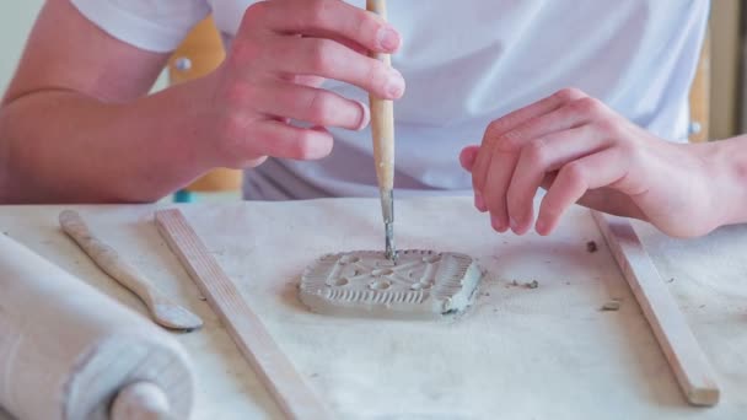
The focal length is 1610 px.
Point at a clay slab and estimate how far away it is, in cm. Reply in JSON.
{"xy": [391, 284], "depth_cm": 87.8}
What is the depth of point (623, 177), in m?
0.91
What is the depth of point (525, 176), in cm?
89.9
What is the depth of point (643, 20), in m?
1.14
